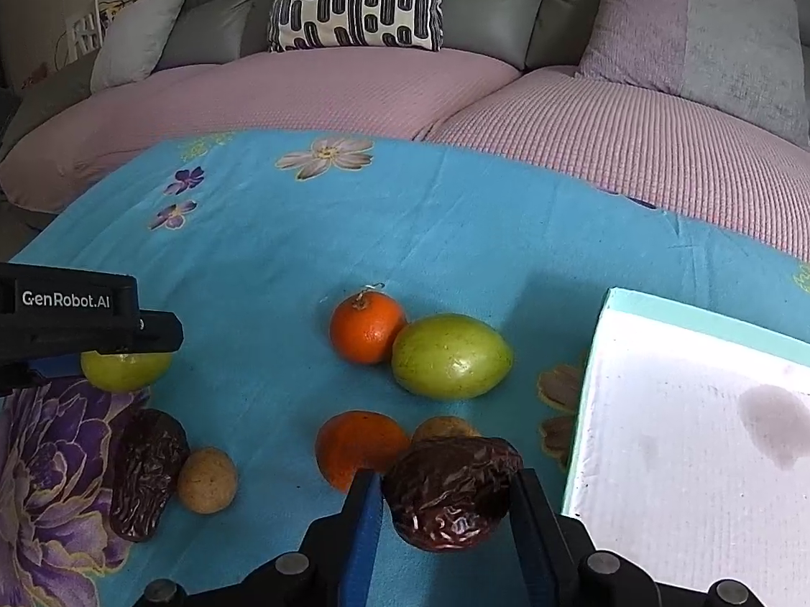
### Tell me the width of the green mango @ [449, 355] in the real world. Give it in centimetres. Leave out the unit.
4.9

### the white tray or the small yellow fruit @ [205, 488] nearer to camera
small yellow fruit

### What is the true 3D distance from the dark wrinkled fruit @ [445, 491] to the green mango @ [449, 355] in centimetres? Leave out the unit.
7.2

### In this image, which is closer: the dark wrinkled fruit @ [445, 491] or the green mango @ [449, 355]?
dark wrinkled fruit

